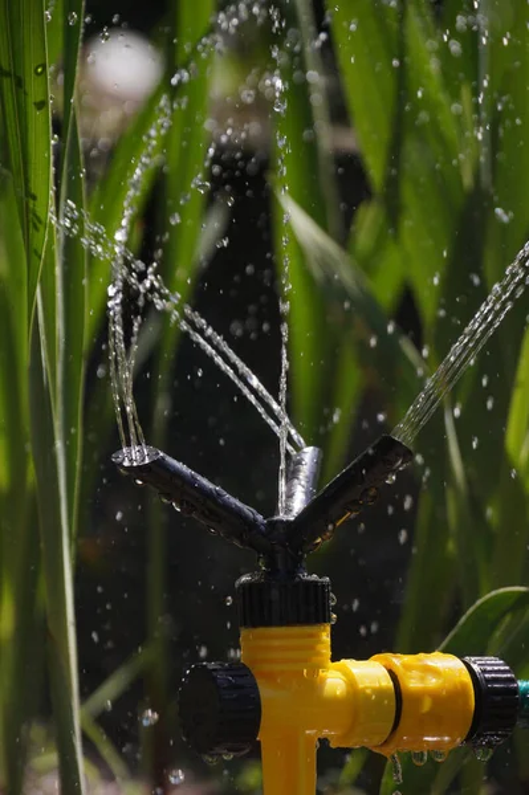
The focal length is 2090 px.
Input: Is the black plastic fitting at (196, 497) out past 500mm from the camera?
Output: yes
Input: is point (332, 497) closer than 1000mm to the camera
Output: yes
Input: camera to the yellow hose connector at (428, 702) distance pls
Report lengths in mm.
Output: around 691mm
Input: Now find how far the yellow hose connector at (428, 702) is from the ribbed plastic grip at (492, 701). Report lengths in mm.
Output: around 23mm
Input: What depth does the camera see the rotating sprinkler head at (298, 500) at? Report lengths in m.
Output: around 0.732m
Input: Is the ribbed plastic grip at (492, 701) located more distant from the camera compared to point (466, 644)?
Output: no
